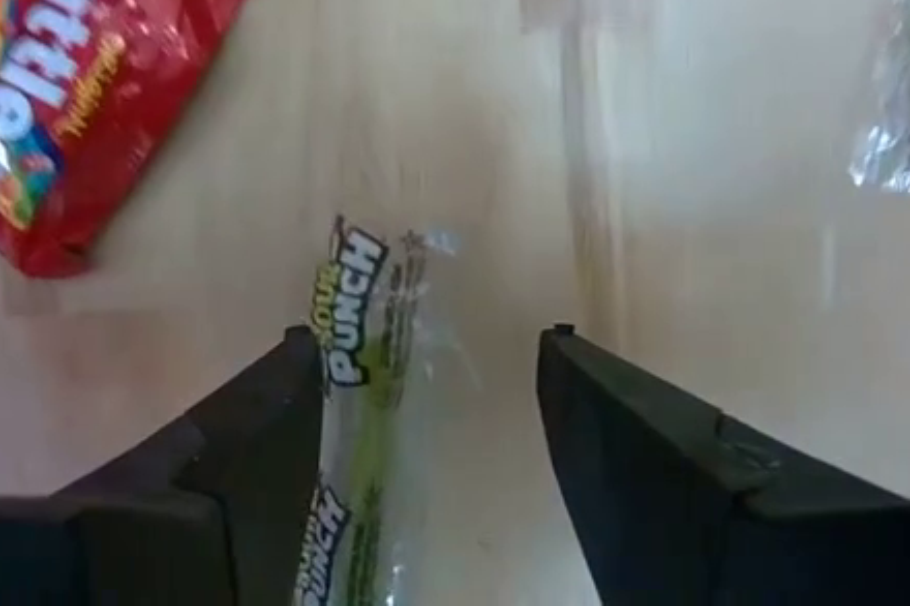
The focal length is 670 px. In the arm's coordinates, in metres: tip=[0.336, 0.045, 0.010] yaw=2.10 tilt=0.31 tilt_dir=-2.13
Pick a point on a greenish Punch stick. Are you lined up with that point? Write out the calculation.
Greenish Punch stick: at (362, 321)
Spot straight below the gripper: (438, 336)
Offset right in the picture ≈ -0.013 m
Offset up in the picture ≈ 0.004 m
Picture right, in the arm's axes = (cos(yaw), sin(yaw)) = (cos(2.10), sin(2.10)) = (-0.505, 0.863)
Picture up, in the arm's axes = (-sin(yaw), cos(yaw)) = (-0.863, -0.505)
Move = offset right × picture right + offset up × picture up = -0.013 × (-0.505, 0.863) + 0.004 × (-0.863, -0.505) = (0.003, -0.013) m
New position = tip + move = (0.336, 0.045) + (0.003, -0.013) = (0.339, 0.032) m
Length of the move = √(0.003² + (-0.013)²) = 0.013 m
Lined up (within 0.02 m)? 0.013 < 0.02, so yes
